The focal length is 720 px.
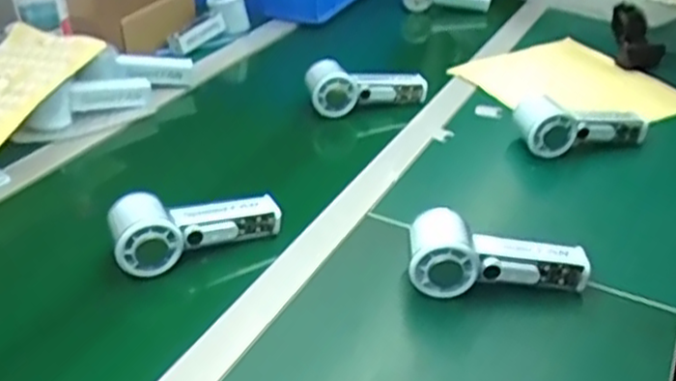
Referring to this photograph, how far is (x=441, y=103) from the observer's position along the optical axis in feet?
3.08

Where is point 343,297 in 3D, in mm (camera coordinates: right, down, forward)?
(4, 90, 606)

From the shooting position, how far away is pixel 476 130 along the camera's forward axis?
0.87 m

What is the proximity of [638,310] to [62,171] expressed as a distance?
69.0 cm

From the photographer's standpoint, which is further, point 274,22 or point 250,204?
point 274,22

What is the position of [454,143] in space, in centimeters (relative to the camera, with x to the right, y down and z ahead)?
(14.4, -5.8, 89.2)

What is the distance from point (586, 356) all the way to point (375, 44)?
3.162ft

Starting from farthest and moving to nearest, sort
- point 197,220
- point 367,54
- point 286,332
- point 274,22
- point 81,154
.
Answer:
point 367,54 > point 274,22 > point 81,154 > point 197,220 > point 286,332

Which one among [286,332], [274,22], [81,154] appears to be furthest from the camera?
[274,22]

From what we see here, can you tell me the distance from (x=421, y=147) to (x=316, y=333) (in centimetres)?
38.2

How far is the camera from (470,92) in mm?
980

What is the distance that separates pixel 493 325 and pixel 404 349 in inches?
3.32

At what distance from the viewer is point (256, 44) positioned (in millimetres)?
1220

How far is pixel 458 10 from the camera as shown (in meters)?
1.35

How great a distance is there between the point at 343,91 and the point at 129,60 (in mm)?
296

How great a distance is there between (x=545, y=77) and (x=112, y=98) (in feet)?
2.03

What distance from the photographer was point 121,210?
0.66 meters

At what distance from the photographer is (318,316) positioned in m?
0.58

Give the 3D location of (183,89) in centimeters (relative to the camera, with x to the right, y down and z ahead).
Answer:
(-21.3, -13.9, 99.6)

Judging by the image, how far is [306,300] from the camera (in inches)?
23.52

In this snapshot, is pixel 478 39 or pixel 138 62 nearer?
pixel 138 62

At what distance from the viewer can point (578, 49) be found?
1.06 metres

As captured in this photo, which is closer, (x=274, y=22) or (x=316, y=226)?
(x=316, y=226)
